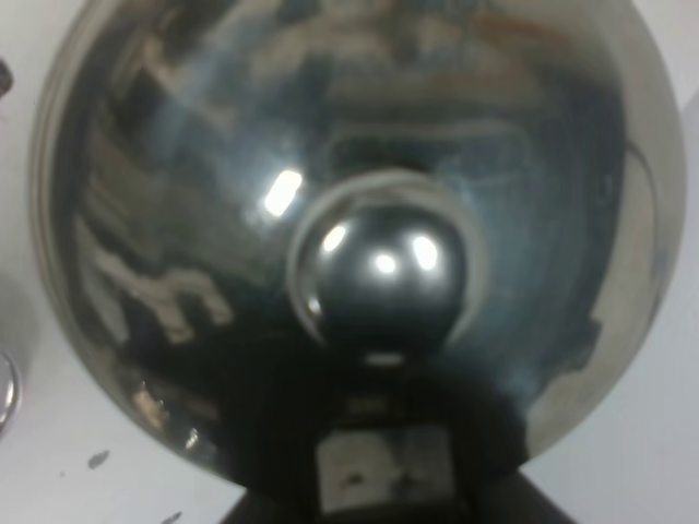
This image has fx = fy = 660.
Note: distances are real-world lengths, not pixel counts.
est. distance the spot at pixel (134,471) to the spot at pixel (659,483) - 322 mm.
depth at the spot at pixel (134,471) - 306 mm.
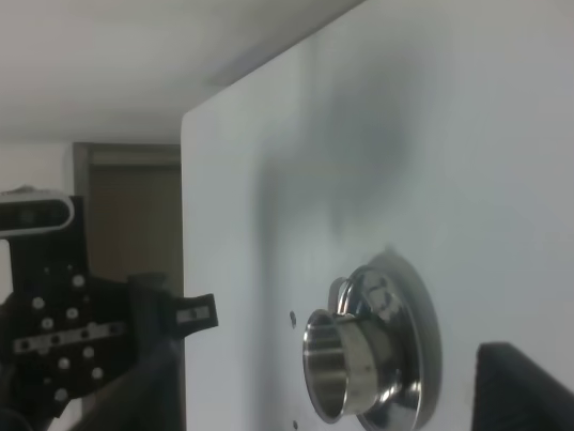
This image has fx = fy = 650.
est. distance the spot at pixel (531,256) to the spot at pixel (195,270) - 575 mm.
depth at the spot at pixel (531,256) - 252 mm.
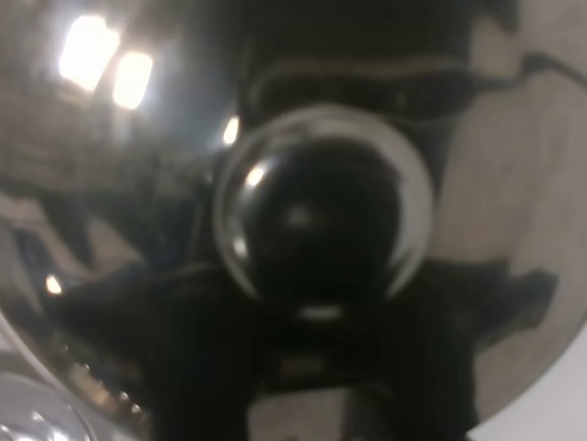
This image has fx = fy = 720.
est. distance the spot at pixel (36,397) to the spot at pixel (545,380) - 223 mm.
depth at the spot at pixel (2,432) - 224 mm.
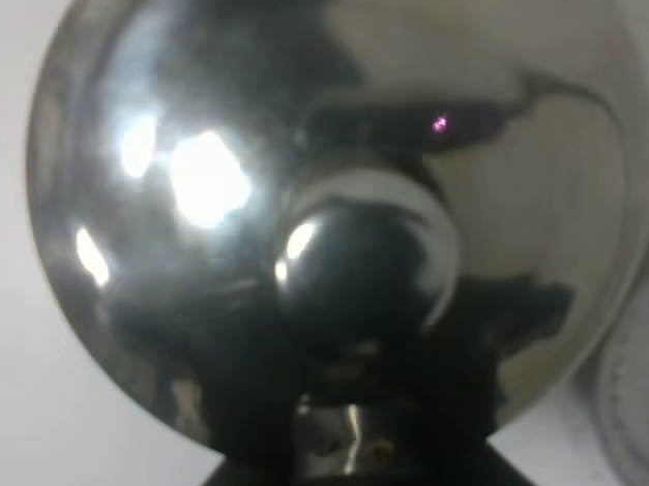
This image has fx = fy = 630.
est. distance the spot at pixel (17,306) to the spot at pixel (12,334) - 9 mm.
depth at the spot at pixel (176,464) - 191 mm.
